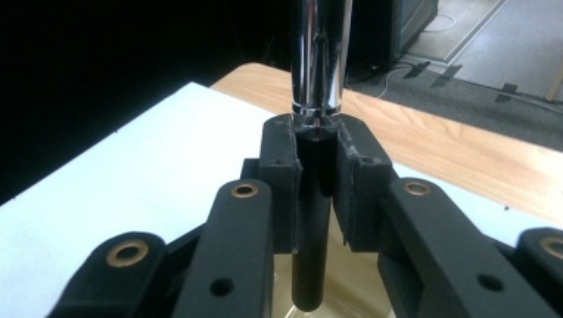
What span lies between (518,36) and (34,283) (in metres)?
1.997

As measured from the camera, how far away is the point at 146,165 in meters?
0.352

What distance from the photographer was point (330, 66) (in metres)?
0.087

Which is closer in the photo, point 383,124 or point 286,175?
point 286,175

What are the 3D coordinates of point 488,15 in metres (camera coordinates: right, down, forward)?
(1.154, -0.800, 1.727)

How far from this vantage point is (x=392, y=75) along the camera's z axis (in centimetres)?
149.9

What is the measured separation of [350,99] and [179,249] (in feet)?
1.159

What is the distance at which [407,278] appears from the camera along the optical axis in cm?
7.1

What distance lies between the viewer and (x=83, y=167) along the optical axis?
1.212ft

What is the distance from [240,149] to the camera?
0.340 meters

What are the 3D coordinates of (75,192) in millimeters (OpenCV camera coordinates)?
(-217, 35, 342)

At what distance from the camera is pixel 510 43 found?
1.506m

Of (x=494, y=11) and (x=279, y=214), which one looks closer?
(x=279, y=214)

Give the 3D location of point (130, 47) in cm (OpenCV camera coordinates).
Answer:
(-34.8, -25.7, 73.7)

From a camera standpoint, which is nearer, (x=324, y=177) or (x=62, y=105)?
(x=324, y=177)

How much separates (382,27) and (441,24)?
0.622m

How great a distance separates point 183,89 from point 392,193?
0.423 m

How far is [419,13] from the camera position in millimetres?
1594

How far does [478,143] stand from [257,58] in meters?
1.002

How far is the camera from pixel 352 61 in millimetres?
1553

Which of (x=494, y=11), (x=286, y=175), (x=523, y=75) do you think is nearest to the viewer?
(x=286, y=175)

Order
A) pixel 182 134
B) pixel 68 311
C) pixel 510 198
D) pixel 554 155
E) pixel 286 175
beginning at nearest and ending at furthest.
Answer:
1. pixel 68 311
2. pixel 286 175
3. pixel 510 198
4. pixel 554 155
5. pixel 182 134

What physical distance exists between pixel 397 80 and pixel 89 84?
124.8cm
